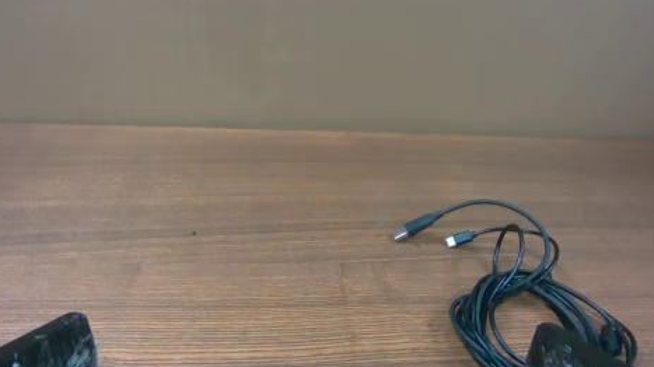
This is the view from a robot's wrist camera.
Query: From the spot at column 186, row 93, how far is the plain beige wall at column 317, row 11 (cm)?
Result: about 20.0 centimetres
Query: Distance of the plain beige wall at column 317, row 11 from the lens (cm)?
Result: about 56.9 centimetres
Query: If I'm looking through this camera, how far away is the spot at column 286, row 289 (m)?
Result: about 0.357 metres
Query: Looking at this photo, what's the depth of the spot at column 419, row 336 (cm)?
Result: about 32.7 centimetres
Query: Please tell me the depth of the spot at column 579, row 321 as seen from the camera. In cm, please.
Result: about 34.5 centimetres
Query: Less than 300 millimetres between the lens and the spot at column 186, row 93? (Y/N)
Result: N
